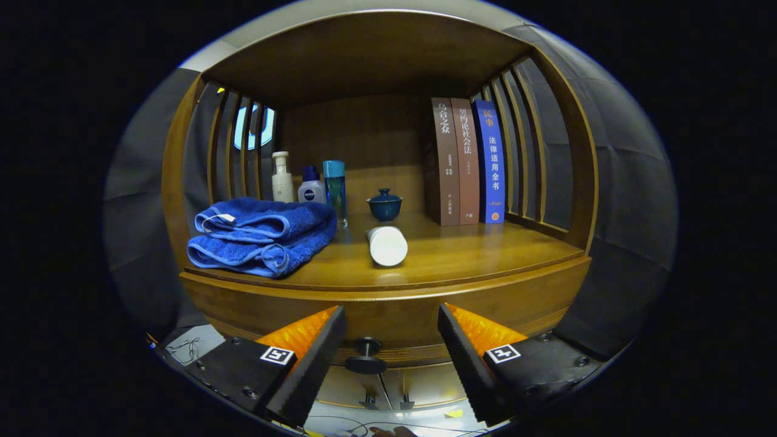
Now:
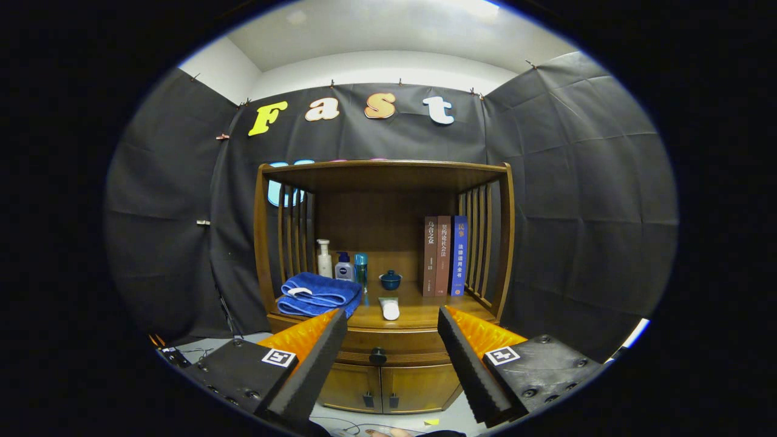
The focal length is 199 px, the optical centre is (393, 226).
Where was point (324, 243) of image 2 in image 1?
[280, 155]
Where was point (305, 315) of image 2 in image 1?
[224, 267]
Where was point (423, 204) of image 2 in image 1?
[424, 104]
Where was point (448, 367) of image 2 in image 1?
hidden
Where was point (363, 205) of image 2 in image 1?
[340, 110]
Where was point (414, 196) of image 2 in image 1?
[411, 96]
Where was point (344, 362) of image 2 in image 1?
hidden
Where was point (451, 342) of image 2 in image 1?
on the gripper
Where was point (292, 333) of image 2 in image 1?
on the gripper
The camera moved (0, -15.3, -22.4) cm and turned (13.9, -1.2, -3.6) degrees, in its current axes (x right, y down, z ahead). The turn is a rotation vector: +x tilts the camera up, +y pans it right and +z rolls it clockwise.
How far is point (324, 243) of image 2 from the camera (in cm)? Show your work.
Same point in image 1: (280, 155)
Lens distortion: too large to triangulate
Depth ≈ 58.8 cm
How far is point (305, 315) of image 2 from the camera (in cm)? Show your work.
Same point in image 1: (224, 267)
Lens distortion: too large to triangulate
Depth ≈ 37.5 cm
